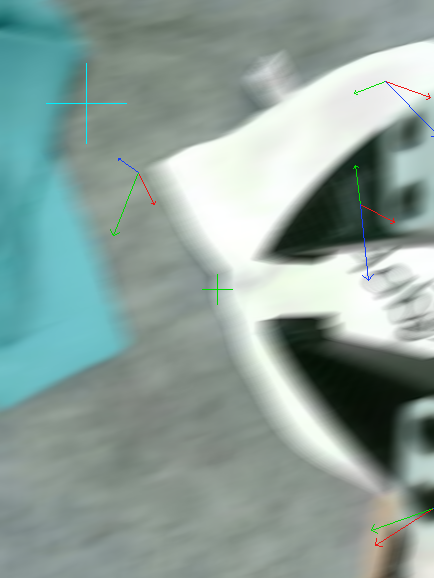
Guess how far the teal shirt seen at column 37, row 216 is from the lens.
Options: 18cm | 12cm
12cm
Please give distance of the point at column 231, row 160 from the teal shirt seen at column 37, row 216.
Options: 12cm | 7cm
7cm
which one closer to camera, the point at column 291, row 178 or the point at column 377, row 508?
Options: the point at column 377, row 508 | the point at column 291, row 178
the point at column 291, row 178
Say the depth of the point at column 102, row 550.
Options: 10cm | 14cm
14cm
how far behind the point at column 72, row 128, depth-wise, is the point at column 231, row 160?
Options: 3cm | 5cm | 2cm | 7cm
3cm
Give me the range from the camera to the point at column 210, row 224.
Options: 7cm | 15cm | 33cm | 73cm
15cm
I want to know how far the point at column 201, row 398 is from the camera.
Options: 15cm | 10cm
15cm
